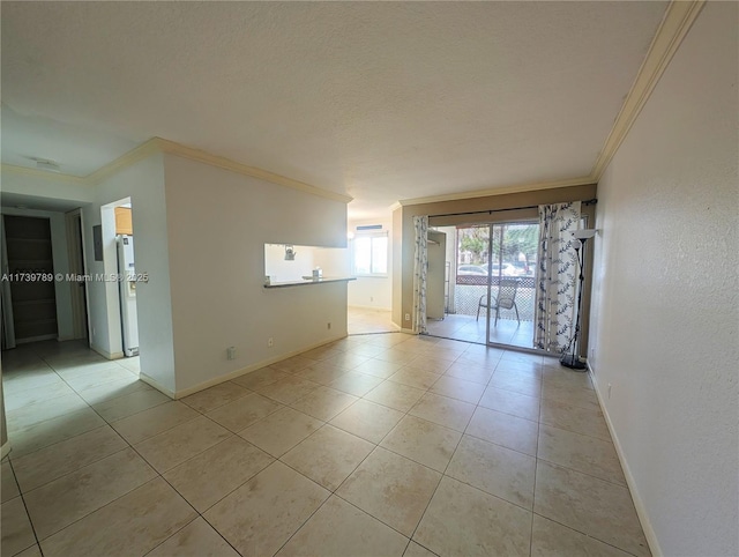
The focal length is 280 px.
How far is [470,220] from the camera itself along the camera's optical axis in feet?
15.0

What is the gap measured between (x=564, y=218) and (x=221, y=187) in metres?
4.40

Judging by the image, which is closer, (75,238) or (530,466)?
(530,466)

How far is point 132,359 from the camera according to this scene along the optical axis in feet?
12.7

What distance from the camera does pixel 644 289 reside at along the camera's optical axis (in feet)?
5.46

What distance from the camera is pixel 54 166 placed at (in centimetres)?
328

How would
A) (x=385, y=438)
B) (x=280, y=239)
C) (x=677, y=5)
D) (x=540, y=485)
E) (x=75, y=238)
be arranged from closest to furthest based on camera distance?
(x=677, y=5) < (x=540, y=485) < (x=385, y=438) < (x=280, y=239) < (x=75, y=238)

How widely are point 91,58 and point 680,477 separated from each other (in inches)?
137

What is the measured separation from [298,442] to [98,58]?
2.71 meters

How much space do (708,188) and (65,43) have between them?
9.84 feet

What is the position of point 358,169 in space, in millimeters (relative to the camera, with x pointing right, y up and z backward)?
(-135, 1340, -3391)

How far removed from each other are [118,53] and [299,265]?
4.56m

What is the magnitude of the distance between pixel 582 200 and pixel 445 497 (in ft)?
13.1

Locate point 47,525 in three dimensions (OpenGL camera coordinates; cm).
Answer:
(-171, -131, -147)

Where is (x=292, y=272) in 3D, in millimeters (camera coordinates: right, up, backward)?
(-1613, 133, -5801)

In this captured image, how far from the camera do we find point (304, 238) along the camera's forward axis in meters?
4.08

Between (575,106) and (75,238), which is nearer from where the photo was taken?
(575,106)

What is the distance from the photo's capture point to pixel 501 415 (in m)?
2.52

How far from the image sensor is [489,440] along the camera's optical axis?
2166mm

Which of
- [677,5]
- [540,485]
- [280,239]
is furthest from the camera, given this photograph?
[280,239]

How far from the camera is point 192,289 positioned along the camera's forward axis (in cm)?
283

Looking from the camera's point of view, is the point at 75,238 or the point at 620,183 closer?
the point at 620,183

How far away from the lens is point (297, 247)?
229 inches
